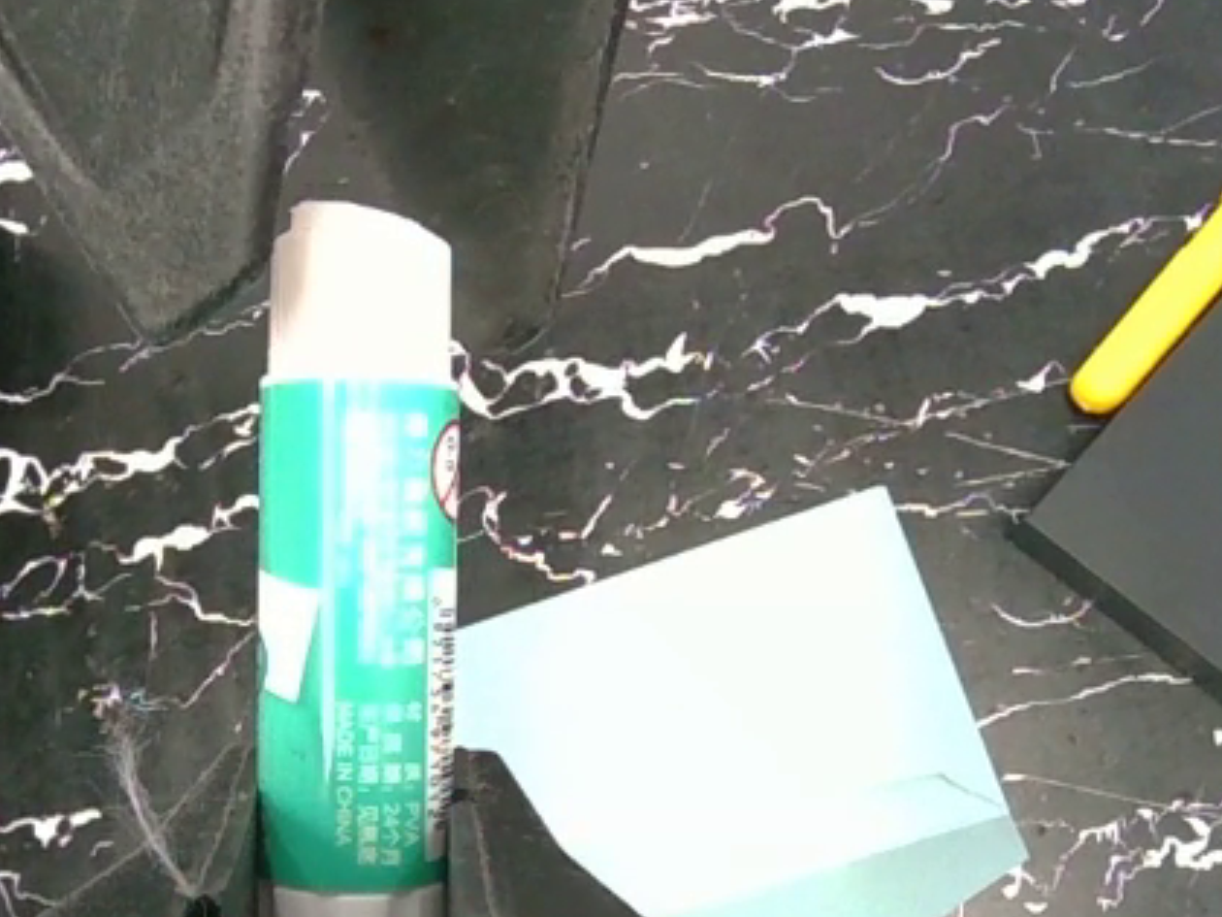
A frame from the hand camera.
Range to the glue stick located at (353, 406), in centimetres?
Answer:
about 11.5 centimetres
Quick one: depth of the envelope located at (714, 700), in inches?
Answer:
about 16.2 inches
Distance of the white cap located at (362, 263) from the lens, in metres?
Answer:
about 0.115 metres
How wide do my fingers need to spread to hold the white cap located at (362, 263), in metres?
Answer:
about 0.017 metres
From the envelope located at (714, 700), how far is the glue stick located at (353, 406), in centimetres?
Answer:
about 31.7 centimetres
